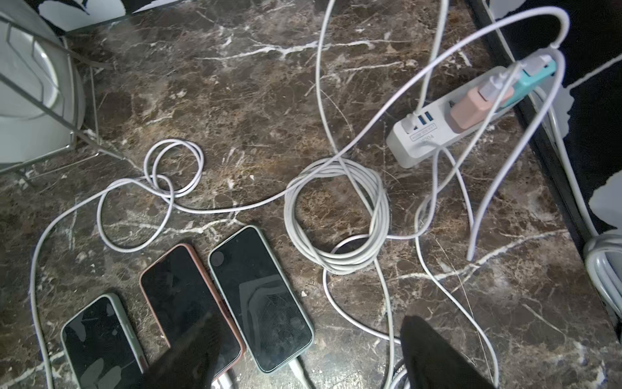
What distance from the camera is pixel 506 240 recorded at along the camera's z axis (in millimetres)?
259

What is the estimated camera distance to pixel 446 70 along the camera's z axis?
306mm

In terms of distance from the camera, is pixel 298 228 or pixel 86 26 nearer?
pixel 298 228

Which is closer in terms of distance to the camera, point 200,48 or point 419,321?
point 419,321

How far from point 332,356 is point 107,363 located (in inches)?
10.50

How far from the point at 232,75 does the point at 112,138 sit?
203 mm

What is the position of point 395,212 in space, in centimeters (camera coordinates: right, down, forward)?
(11.0, 1.5, 27.4)

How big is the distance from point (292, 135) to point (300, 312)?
0.212 meters

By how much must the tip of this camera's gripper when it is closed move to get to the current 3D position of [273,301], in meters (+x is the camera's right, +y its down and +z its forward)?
(-0.041, 0.061, 0.160)

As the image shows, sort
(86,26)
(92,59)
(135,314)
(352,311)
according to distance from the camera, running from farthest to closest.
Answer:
(86,26), (92,59), (135,314), (352,311)

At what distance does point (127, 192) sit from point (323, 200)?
0.278 meters

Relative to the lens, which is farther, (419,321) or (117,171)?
(117,171)

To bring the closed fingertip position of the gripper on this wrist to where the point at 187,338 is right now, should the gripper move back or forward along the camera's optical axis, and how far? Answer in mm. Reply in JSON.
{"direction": "back", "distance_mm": 19}

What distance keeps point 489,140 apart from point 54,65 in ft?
1.831

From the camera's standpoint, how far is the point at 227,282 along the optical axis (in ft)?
0.869

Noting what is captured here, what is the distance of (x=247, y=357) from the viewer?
0.839 feet

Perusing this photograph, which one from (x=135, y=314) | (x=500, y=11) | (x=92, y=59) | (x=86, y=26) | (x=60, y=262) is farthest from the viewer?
(x=86, y=26)

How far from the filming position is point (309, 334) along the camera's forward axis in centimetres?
24.4

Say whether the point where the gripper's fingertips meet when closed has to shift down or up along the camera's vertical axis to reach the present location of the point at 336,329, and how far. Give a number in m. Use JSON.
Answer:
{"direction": "down", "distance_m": 0.090}

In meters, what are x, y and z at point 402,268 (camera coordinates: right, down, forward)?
(0.114, 0.077, 0.260)

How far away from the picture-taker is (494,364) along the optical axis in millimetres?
223

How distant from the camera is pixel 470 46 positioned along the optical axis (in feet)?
1.018

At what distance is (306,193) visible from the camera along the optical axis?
0.289m

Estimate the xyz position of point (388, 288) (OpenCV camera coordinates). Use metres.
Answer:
(0.095, 0.098, 0.257)

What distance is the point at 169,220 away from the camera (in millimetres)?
297

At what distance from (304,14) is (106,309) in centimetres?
47.7

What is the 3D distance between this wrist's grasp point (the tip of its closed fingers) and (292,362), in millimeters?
189
